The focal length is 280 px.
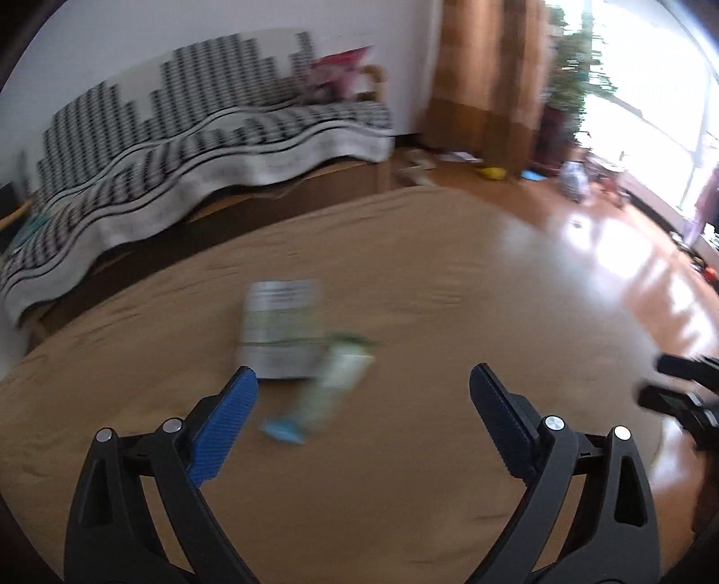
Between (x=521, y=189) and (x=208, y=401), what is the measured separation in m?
1.913

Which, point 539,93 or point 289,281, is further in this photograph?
point 539,93

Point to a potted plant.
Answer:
[565, 81]

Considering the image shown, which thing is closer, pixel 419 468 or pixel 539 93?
pixel 419 468

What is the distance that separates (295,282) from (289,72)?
129.9 centimetres

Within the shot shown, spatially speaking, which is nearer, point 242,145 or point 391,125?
point 242,145

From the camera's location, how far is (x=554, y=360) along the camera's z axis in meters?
0.203

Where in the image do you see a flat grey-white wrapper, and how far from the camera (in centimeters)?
[278, 327], 22.3 centimeters

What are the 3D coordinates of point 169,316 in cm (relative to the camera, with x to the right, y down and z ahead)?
(-20.2, 2.6, 24.0)

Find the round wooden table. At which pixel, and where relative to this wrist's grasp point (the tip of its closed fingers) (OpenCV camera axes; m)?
[449, 278], offset (0.091, -0.049, 0.145)

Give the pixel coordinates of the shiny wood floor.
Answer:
(629, 251)

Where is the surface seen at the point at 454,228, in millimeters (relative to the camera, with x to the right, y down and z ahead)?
(121, -82, 339)

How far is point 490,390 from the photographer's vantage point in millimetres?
85

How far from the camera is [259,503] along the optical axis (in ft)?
0.436

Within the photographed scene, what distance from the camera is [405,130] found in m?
1.848

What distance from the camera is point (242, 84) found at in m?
0.903

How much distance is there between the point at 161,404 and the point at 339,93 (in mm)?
1061

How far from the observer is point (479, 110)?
1.530 metres

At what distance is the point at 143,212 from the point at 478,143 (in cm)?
205.8

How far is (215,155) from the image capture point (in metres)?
0.633

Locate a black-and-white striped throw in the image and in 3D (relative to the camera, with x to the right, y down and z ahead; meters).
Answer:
(179, 148), at (-0.561, -0.443, 0.634)

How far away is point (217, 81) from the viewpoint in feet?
2.743
